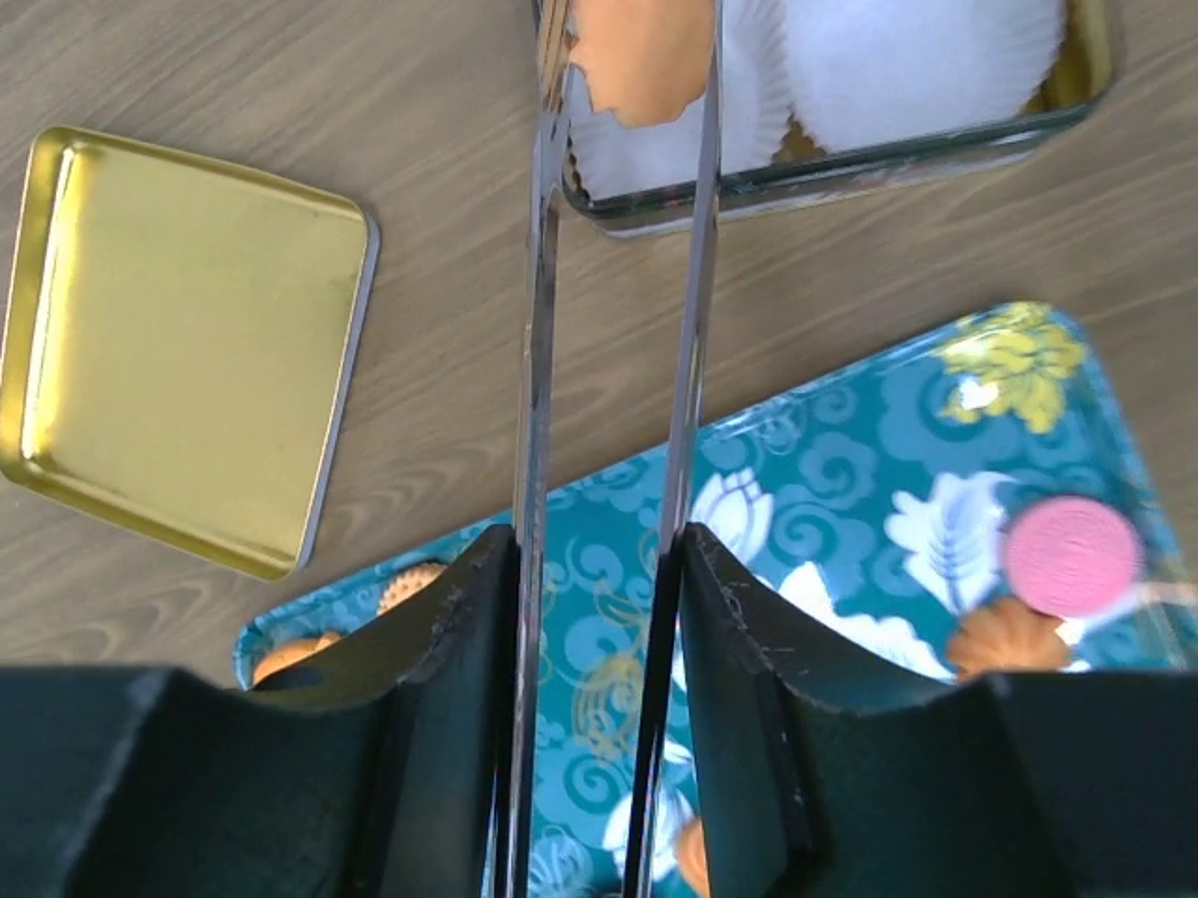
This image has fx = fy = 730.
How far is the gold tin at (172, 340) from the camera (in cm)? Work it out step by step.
Physical size ≈ 17.8 cm
Edge pixels: (131, 528), (213, 161)
Apparent size = √((213 − 131)² + (528 − 161)²) = 376 px
Depth = focal length × physical size / apparent size = 730 × 17.8 / 376 = 34.6 cm
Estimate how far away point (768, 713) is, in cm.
6.5
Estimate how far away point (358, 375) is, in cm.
32.6
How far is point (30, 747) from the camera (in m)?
0.032
